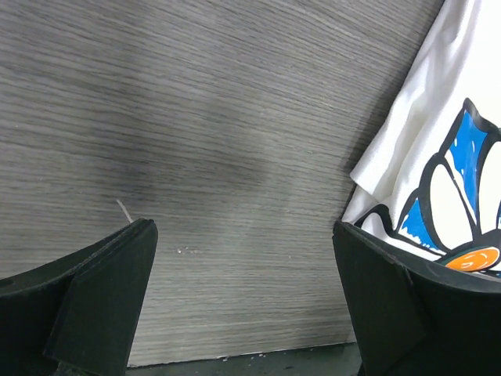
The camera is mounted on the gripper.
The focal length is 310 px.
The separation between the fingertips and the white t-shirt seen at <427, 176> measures 4 inches.
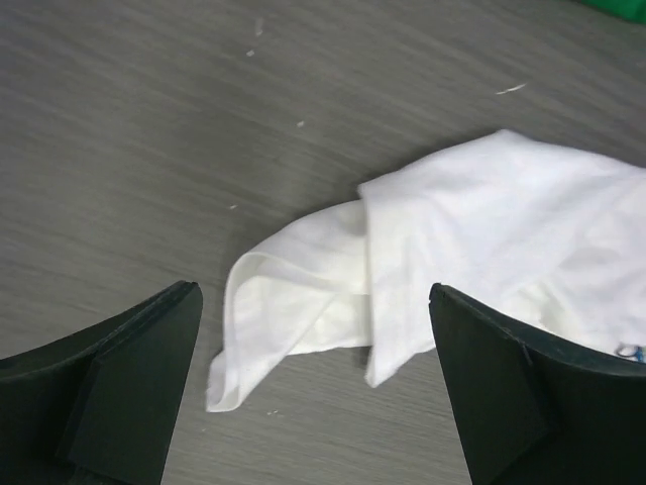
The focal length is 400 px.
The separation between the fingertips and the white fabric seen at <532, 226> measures 8 inches.
